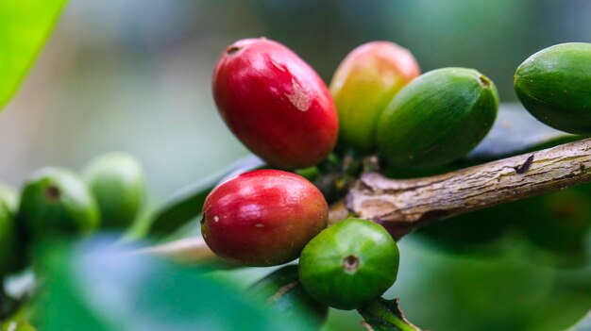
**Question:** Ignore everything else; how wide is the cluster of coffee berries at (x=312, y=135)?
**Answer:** 34 millimeters

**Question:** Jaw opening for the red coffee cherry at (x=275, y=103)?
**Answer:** 11 millimeters

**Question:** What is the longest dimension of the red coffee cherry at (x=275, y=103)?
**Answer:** 16 millimeters

